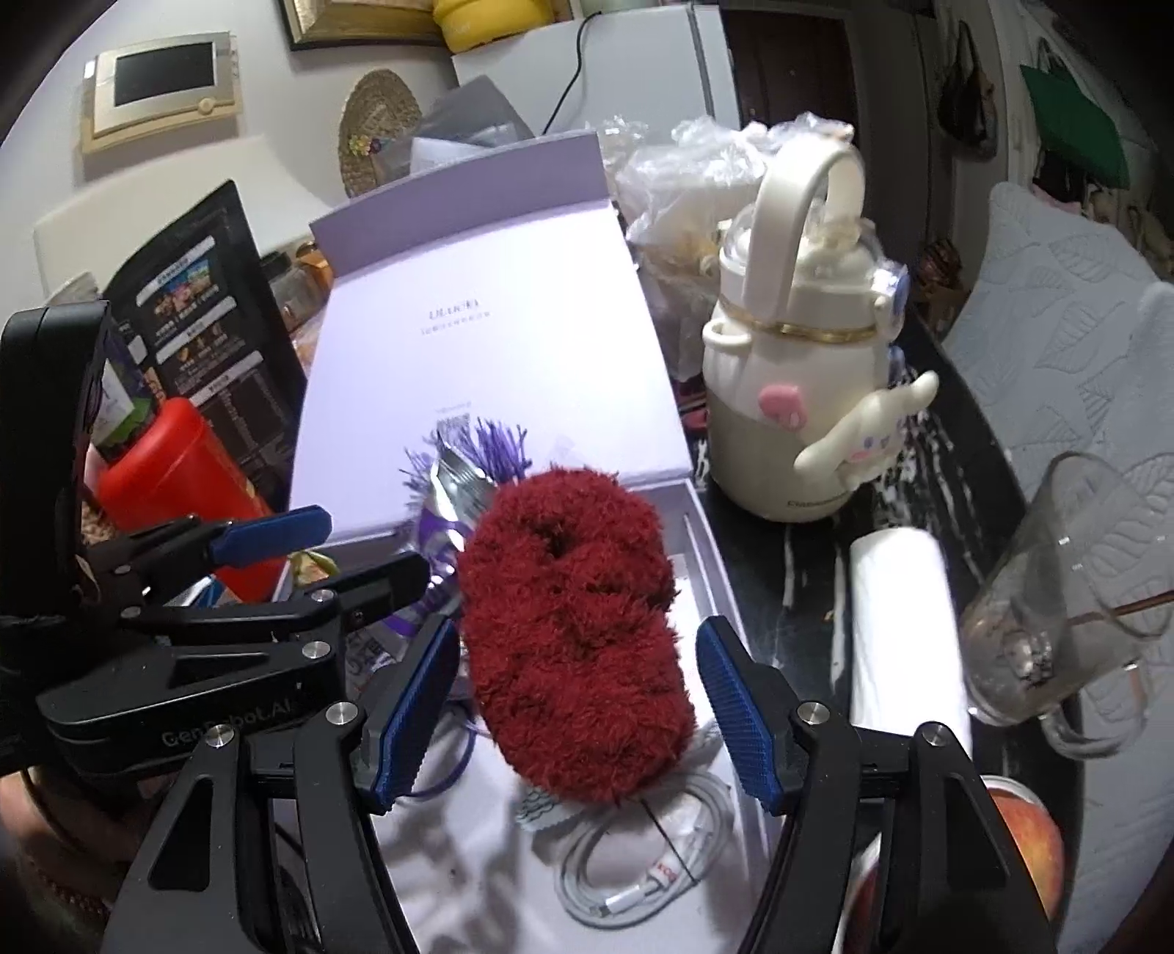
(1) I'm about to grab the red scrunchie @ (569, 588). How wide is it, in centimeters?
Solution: approx. 5.6 centimeters
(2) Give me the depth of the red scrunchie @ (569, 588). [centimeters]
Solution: approx. 12.2 centimeters
